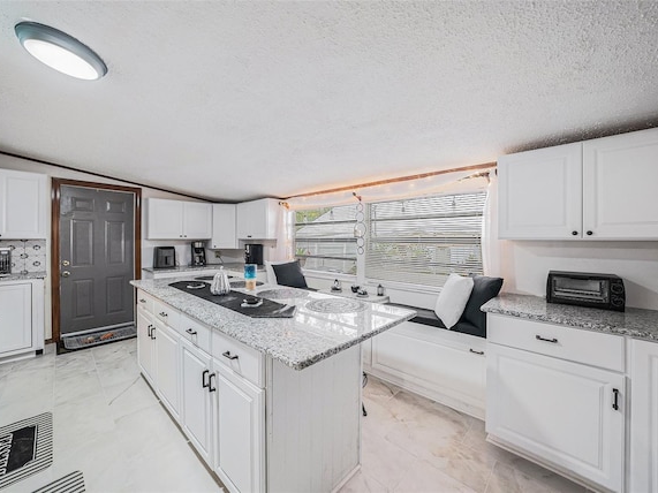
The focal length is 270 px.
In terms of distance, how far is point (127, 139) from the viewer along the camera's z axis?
2.53 m

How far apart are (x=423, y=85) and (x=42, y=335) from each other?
4.64m

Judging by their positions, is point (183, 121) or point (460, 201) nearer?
point (183, 121)

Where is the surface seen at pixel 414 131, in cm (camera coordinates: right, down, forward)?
(62, -83, 193)

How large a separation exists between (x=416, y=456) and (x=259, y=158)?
109 inches

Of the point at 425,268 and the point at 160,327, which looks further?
the point at 425,268

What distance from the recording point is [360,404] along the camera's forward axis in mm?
1601

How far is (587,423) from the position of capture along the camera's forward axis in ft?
4.75

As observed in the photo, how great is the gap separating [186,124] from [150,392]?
2.30 m

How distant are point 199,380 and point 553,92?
98.4 inches

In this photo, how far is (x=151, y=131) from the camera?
2.29m

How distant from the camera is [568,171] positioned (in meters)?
1.75

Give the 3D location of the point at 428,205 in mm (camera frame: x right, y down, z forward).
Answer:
(1096, -452, 2935)

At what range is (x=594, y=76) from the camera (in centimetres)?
122

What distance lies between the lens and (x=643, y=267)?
1749 mm

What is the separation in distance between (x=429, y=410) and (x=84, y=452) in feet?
7.97

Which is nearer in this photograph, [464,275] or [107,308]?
[464,275]

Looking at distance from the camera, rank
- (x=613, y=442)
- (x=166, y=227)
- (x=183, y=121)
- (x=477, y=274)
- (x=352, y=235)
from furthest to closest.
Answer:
(x=166, y=227), (x=352, y=235), (x=477, y=274), (x=183, y=121), (x=613, y=442)

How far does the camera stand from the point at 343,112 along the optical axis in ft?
5.72

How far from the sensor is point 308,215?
172 inches

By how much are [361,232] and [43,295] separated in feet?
12.6

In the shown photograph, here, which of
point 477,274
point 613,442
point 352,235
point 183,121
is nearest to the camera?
point 613,442

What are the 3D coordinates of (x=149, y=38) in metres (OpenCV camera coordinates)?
(-0.82, -0.95, 1.24)
